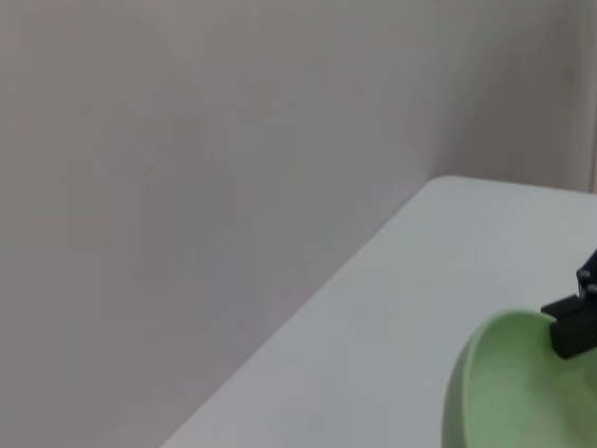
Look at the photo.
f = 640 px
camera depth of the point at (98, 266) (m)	0.52
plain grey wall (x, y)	(170, 193)
